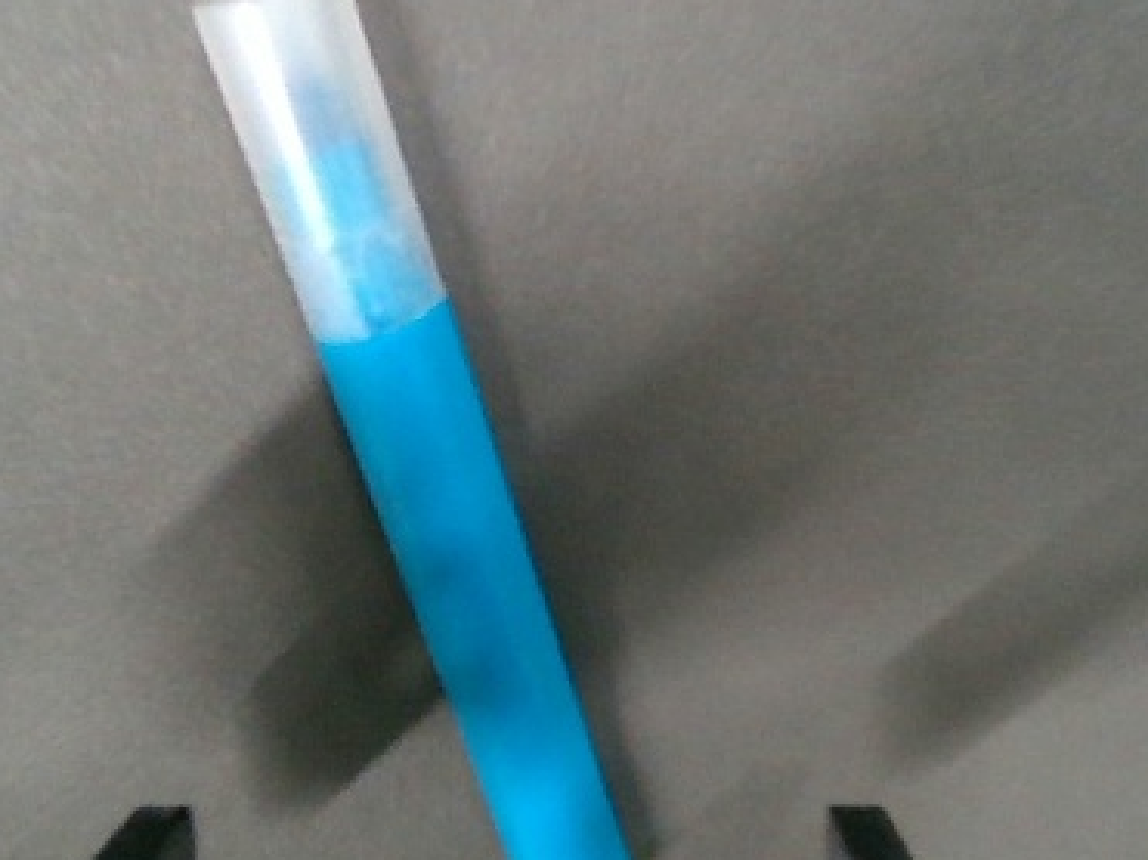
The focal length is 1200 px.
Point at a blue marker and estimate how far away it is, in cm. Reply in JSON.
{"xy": [286, 44], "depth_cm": 11.9}
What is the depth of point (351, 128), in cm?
12.2
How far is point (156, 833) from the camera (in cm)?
14.3
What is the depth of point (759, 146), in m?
0.13
